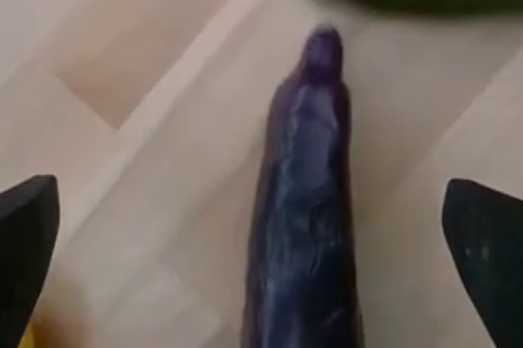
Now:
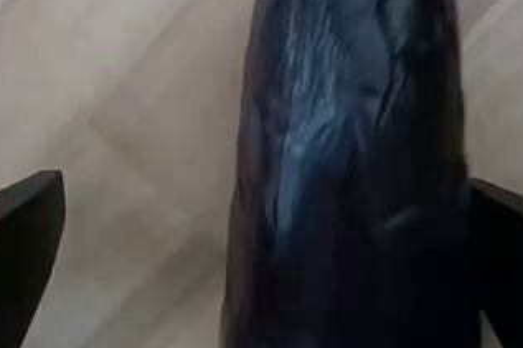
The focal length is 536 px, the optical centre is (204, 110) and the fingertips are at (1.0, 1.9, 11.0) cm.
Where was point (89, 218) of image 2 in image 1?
[160, 316]
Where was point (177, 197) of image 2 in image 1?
[211, 307]
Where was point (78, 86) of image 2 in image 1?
[153, 240]
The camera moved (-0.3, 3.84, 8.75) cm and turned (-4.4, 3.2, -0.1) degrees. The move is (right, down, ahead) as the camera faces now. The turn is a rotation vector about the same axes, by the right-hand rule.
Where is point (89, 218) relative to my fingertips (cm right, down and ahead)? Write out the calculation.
Match in image 1: (160, 316)
Lens distortion: small
Without the rotation = (160, 316) rotated by (4.4, -3.2, 0.1) degrees = (131, 271)
Disparity in y = 271 - 218 = 53 px
Pixels from centre = 271 - 110 = 161 px
Depth = (focal length * move down - pixels from centre * move ahead) / disparity = (536 * 3.84 - 161 * 8.75) / 53 = (2058.24 - 1408.75) / 53 = 649.49 / 53 = 12.3 cm
Right of the camera = (x - centre x) * depth / focal length = (89 - 204) * 12.3 / 536 = -2.6 cm
Down from the camera = (y - centre y) * depth / focal length = (218 - 110) * 12.3 / 536 = 2.5 cm
From the fingertips = (right, down, depth) - fingertips = (-2.6, 2.5, 12.3) - (1.0, 1.9, 11.0) = (-3.6, 0.6, 1.3) cm
Between the fingers? maybe
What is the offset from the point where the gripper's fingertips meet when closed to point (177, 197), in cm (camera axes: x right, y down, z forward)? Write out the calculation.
Match in image 1: (211, 307)
Lens distortion: small
Without the rotation = (211, 307) rotated by (4.4, -3.2, 0.1) degrees = (181, 262)
Disparity in y = 262 - 197 = 65 px
Pixels from centre = 262 - 110 = 152 px
Depth = (focal length * move down - pixels from centre * move ahead) / disparity = (536 * 3.84 - 152 * 8.75) / 65 = (2058.24 - 1330) / 65 = 728.24 / 65 = 11.2 cm
Right of the camera = (x - centre x) * depth / focal length = (177 - 204) * 11.2 / 536 = -0.6 cm
Down from the camera = (y - centre y) * depth / focal length = (197 - 110) * 11.2 / 536 = 1.8 cm
From the fingertips = (right, down, depth) - fingertips = (-0.6, 1.8, 11.2) - (1.0, 1.9, 11.0) = (-1.6, -0.1, 0.2) cm
Between the fingers? yes
